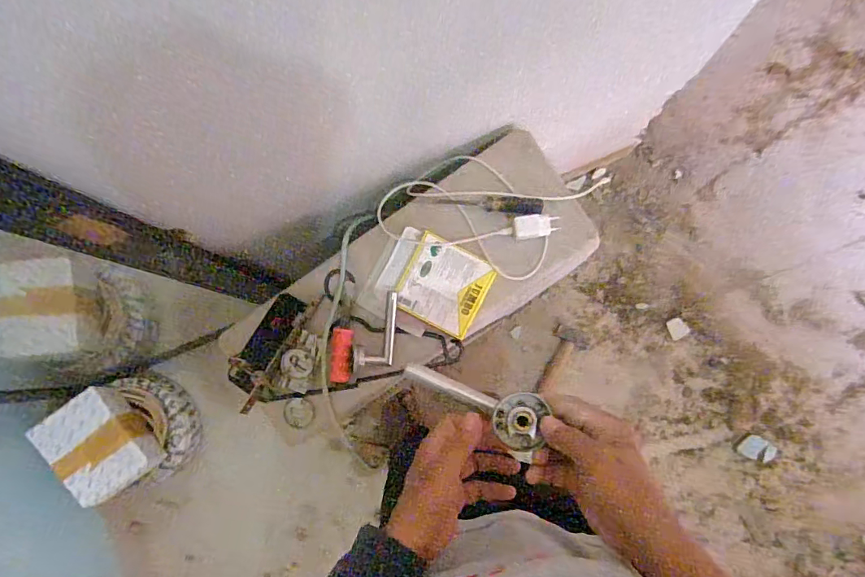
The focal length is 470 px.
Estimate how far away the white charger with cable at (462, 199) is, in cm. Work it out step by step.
Edges: (374, 217), (611, 176)
True size ~ 40.8 cm
Size in pixels = sqrt((611 - 374)**2 + (217 - 176)**2) = 241 px
Distance = focal length * true size / size in pixels = 470 * 40.8 / 241 = 79.6 cm
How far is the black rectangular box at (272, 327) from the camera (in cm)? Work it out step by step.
Edges: (296, 297), (249, 365)
True size ~ 13.6 cm
Size in pixels = sqrt((296 - 249)**2 + (365 - 297)**2) = 83 px
Distance = focal length * true size / size in pixels = 470 * 13.6 / 83 = 77.0 cm
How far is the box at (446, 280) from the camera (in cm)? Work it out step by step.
Edges: (404, 269), (480, 309)
True size ~ 14.4 cm
Size in pixels = sqrt((480 - 404)**2 + (309 - 269)**2) = 86 px
Distance = focal length * true size / size in pixels = 470 * 14.4 / 86 = 78.7 cm
